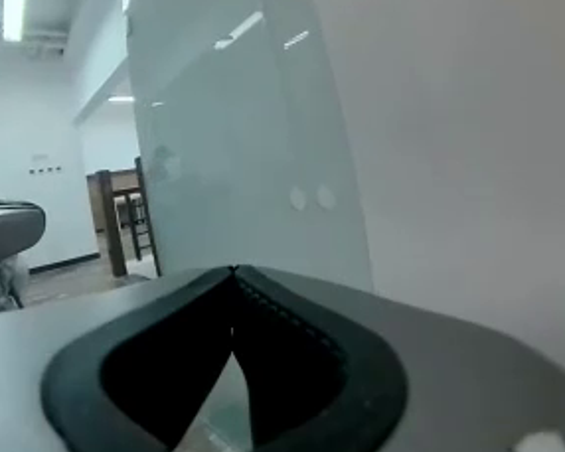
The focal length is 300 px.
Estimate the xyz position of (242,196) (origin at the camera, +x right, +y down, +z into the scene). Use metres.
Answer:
(-0.087, -0.062, 0.646)

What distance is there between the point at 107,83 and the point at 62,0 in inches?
53.69

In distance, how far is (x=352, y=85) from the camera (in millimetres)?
401

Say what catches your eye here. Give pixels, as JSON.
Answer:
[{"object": "glass door", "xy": [214, 103]}]

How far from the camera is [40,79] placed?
284.0 cm

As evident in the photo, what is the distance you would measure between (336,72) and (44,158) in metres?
4.162

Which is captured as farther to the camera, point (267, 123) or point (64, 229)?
point (64, 229)

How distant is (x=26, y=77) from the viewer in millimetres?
2697

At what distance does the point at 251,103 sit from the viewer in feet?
1.772

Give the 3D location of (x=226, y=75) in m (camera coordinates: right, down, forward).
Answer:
(-0.116, -0.311, 0.561)

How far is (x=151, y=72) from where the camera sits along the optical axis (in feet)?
2.539

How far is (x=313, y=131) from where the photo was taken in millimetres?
472

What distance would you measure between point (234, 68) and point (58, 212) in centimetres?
393.9

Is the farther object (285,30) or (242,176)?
(242,176)

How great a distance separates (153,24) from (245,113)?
19.85 inches

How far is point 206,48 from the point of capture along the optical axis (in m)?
0.574

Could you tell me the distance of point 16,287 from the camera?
1.628 m
